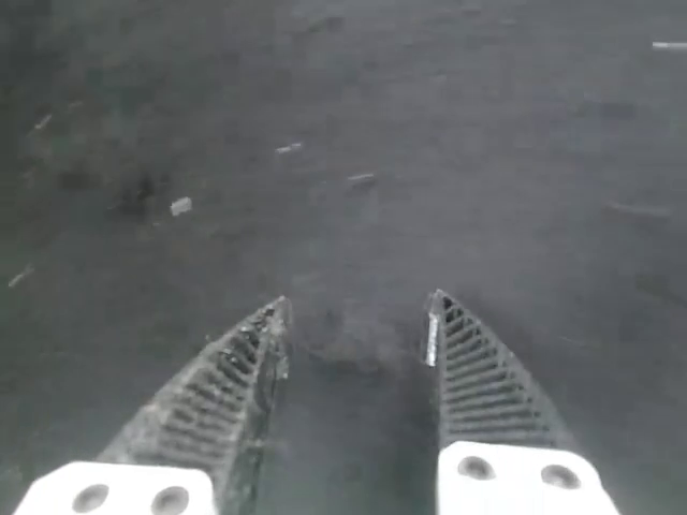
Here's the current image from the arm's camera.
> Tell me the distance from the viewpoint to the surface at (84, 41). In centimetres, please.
13.0
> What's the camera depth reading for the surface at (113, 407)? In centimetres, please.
13.3
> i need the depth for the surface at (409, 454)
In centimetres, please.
13.5
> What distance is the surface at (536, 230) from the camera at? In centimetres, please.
13.3
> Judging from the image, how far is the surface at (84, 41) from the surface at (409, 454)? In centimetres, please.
14.1
